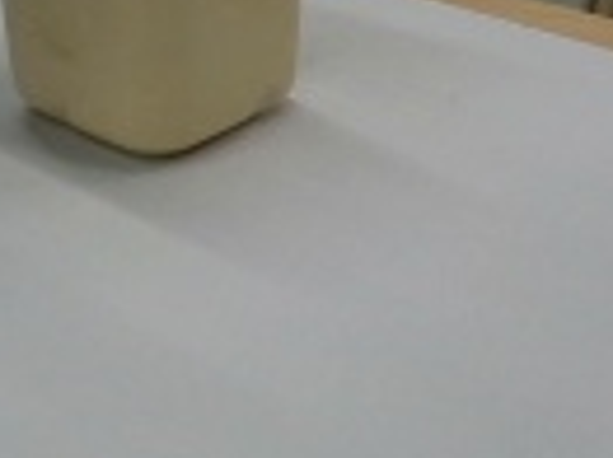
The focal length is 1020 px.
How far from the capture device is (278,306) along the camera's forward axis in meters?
0.271

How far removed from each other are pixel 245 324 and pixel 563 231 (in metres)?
0.108

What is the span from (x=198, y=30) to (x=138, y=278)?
0.083 meters

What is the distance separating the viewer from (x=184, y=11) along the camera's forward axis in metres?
0.305

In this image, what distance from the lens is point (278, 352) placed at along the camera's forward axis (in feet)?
0.830

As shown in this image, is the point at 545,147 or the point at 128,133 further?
the point at 545,147

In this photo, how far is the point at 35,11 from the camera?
0.326 metres

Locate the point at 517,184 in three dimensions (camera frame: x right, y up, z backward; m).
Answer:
(0.069, 0.015, -0.333)

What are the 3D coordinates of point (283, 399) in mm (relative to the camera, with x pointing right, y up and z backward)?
(-6, -40, -238)

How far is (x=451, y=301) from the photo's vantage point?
27.6cm

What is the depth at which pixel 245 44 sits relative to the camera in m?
0.332

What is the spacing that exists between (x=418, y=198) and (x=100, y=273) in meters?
0.104

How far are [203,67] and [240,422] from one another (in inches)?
5.15

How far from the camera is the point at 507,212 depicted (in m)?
0.317

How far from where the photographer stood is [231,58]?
0.329m

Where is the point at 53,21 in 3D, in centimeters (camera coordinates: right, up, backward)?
(-8.0, 6.6, -32.2)

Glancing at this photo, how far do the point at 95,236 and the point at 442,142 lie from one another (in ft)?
0.420

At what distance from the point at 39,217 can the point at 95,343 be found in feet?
0.211

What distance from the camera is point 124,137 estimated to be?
32.7 centimetres
